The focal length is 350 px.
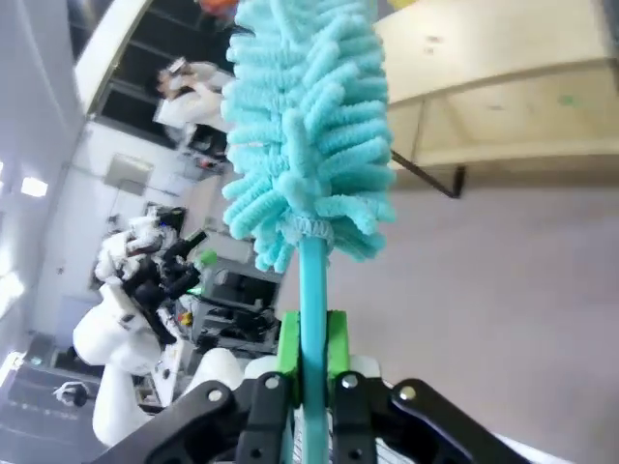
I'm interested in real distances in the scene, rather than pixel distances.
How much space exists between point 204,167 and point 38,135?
9.939ft

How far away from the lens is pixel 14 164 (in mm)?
2564

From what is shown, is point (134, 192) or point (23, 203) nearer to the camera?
point (23, 203)

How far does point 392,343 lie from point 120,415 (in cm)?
65.5

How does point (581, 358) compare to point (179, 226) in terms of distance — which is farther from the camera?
point (179, 226)

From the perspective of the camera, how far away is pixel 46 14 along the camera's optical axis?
1.706 m

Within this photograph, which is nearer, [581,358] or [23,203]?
[581,358]

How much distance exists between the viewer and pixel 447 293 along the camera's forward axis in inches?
26.12

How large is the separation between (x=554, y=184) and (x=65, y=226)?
6631mm

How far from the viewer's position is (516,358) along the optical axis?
50.3cm

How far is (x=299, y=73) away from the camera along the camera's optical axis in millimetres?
118

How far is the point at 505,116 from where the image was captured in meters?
0.467

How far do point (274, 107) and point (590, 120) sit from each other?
1.524 ft

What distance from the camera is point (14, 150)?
2432mm

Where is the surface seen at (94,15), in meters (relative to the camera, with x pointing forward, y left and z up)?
(4.288, 3.696, 3.820)

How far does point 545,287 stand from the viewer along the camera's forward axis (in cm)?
49.5

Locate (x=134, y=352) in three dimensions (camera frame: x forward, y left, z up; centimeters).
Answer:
(58.5, 33.3, -21.7)

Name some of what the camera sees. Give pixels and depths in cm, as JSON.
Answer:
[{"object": "teal duster", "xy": [310, 127], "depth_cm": 11.4}]
